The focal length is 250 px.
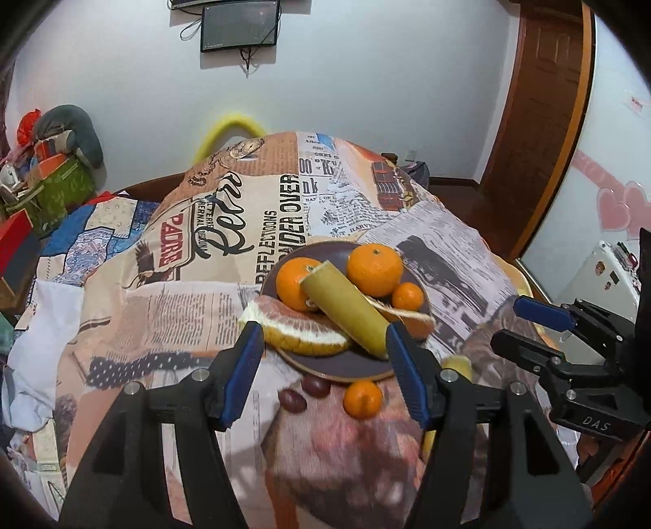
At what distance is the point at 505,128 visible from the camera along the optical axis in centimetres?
151.5

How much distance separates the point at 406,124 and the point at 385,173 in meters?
1.271

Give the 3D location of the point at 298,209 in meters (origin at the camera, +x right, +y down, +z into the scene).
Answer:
(-0.053, -0.101, 0.470)

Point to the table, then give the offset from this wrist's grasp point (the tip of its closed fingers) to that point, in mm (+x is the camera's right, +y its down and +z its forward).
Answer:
[203,293], offset (-141, 1, 132)

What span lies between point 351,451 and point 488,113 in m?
2.488

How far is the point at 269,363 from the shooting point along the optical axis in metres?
0.224

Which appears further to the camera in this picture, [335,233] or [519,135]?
[519,135]

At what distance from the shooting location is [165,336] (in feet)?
0.714

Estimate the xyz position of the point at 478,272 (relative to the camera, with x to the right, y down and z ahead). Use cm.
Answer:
(25.7, 1.7, 36.7)

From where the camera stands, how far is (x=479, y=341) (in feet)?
0.834

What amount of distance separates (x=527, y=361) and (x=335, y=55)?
62.27 inches

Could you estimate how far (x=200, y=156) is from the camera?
1.240 meters

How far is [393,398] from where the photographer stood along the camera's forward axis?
204mm

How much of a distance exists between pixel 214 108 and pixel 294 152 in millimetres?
945

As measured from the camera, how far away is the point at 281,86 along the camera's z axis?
1.135 metres

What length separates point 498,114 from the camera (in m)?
1.525

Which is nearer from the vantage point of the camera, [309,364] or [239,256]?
[309,364]

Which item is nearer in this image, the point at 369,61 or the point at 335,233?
the point at 335,233

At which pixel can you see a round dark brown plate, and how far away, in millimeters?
(346, 362), 231 millimeters
